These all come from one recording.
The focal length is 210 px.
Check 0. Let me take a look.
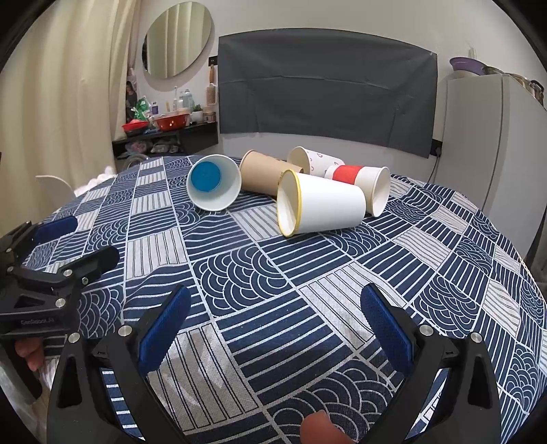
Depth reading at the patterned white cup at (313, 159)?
I'd estimate 31cm.
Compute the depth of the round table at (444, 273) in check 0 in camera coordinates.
Depth: 18cm.
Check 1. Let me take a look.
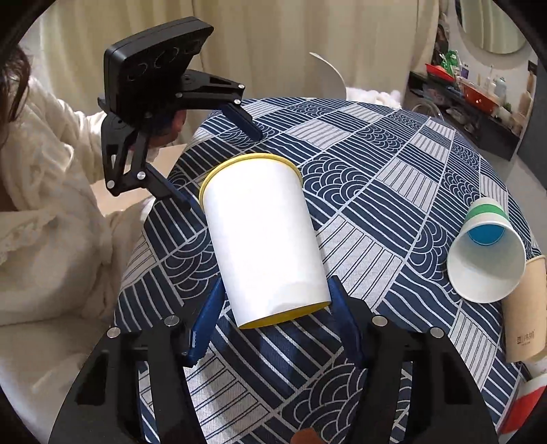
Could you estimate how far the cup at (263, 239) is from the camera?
Around 10cm.
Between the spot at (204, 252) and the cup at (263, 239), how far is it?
My estimate is 9cm.
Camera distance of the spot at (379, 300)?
Maybe 13cm.
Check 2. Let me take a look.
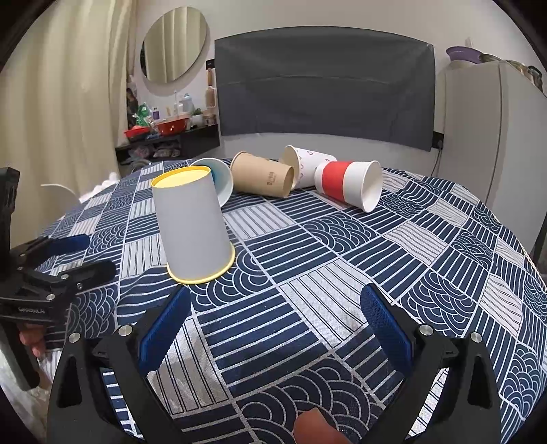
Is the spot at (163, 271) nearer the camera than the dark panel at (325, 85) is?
yep
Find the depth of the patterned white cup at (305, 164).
Maybe 31cm.
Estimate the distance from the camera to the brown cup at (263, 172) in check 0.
Maybe 30cm.
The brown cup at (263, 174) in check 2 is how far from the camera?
The depth is 30cm.
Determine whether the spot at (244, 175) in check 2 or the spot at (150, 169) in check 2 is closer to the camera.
The spot at (244, 175) in check 2 sits closer.
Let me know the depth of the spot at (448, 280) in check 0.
About 17cm from the camera.
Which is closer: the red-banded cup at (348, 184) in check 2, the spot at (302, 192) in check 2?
The red-banded cup at (348, 184) in check 2.
